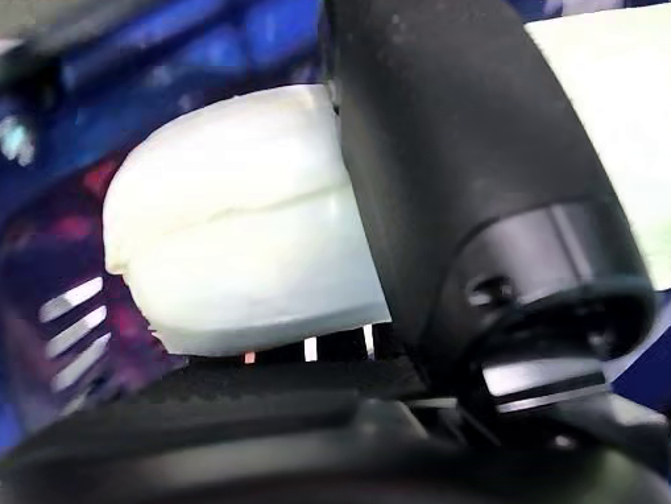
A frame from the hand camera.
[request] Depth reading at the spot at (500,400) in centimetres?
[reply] That's 5.4 centimeters.
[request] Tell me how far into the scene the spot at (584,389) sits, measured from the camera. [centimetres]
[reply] About 5.4 centimeters.
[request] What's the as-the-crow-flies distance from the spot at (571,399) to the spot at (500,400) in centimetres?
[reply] Around 0.9 centimeters, point to point.
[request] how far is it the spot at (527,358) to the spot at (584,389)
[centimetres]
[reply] About 0.8 centimeters apart.
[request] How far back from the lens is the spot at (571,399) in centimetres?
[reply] Around 5.4 centimeters.
